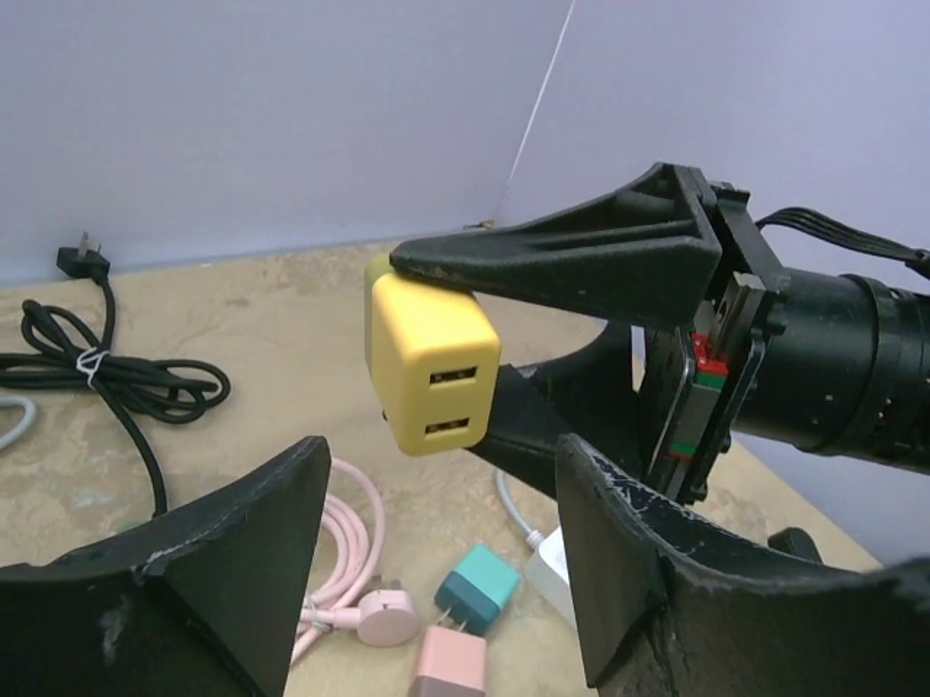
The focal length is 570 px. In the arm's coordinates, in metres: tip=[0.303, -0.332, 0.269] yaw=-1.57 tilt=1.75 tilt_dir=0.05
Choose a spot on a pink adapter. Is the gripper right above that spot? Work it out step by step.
Pink adapter: at (451, 671)
Spot straight below the gripper: (441, 448)
Offset right in the picture ≈ 0.062 m
Offset up in the picture ≈ 0.047 m (measured in the arm's xy plane; from this camera angle, the point appears below the landing spot)
Picture right, in the arm's axes = (cos(yaw), sin(yaw)) = (cos(-1.57), sin(-1.57)) = (0.001, -1.000)
Picture up, in the arm's axes = (-sin(yaw), cos(yaw)) = (1.000, 0.001)
Move = offset right × picture right + offset up × picture up = 0.062 × (0.001, -1.000) + 0.047 × (1.000, 0.001) = (0.047, -0.062) m
Goal = tip + move = (0.303, -0.332) + (0.047, -0.062) = (0.350, -0.394) m
Distance to move = √(0.047² + (-0.062)²) = 0.078 m
Lined up (within 0.02 m)? 0.078 ≥ 0.02, so no
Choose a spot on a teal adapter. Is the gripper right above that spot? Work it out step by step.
Teal adapter: at (475, 585)
Spot straight below the gripper: (441, 448)
Offset right in the picture ≈ 0.078 m
Offset up in the picture ≈ 0.102 m (measured in the arm's xy plane; from this camera angle, the point appears below the landing spot)
Picture right, in the arm's axes = (cos(yaw), sin(yaw)) = (cos(-1.57), sin(-1.57)) = (0.001, -1.000)
Picture up, in the arm's axes = (-sin(yaw), cos(yaw)) = (1.000, 0.001)
Move = offset right × picture right + offset up × picture up = 0.078 × (0.001, -1.000) + 0.102 × (1.000, 0.001) = (0.102, -0.078) m
Goal = tip + move = (0.303, -0.332) + (0.102, -0.078) = (0.405, -0.410) m
Distance to move = √(0.102² + (-0.078)²) = 0.128 m
Lined up (within 0.02 m)? 0.128 ≥ 0.02, so no
